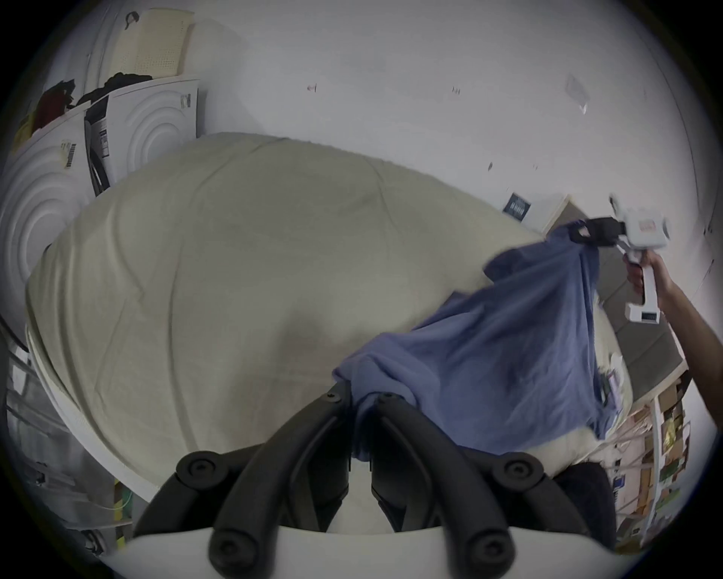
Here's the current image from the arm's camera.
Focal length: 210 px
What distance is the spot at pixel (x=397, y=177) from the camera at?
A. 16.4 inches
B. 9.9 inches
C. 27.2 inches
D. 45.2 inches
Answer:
C
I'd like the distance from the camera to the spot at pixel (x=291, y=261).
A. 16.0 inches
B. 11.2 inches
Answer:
B
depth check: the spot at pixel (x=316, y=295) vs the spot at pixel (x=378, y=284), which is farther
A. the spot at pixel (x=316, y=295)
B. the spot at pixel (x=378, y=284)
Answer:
B
